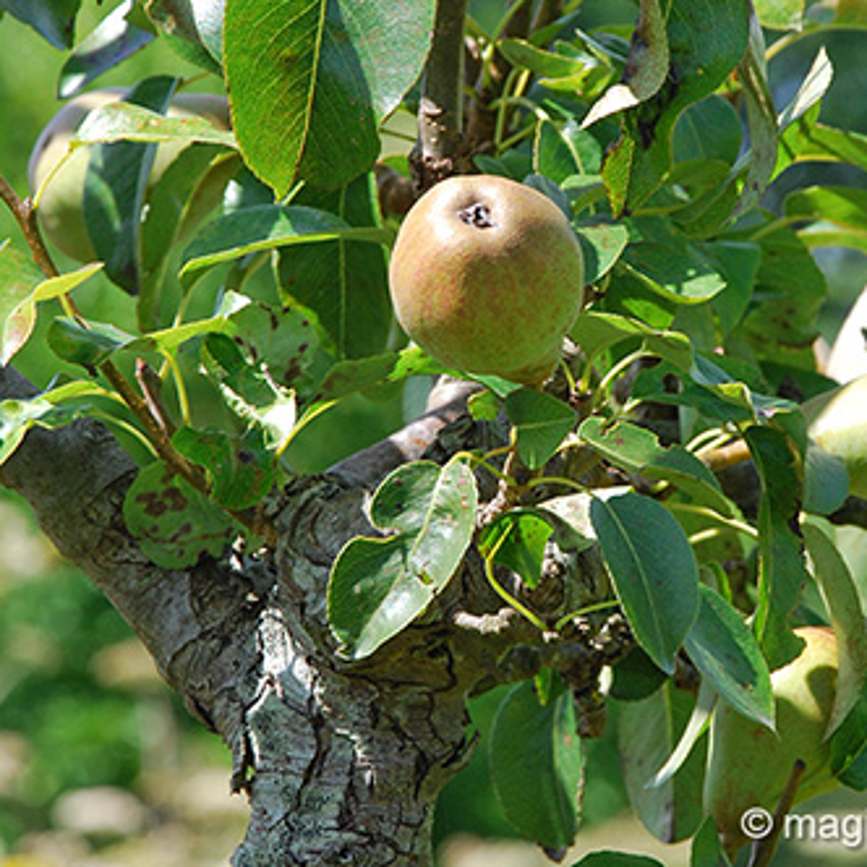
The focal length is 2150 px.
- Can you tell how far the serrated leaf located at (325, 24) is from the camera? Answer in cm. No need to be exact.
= 62
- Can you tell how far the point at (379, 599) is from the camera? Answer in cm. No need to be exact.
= 63
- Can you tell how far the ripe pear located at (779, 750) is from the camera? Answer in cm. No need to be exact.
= 72
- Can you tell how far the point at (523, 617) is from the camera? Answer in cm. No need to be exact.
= 70
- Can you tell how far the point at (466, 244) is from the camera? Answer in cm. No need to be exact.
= 61
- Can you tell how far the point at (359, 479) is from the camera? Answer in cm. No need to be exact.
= 74
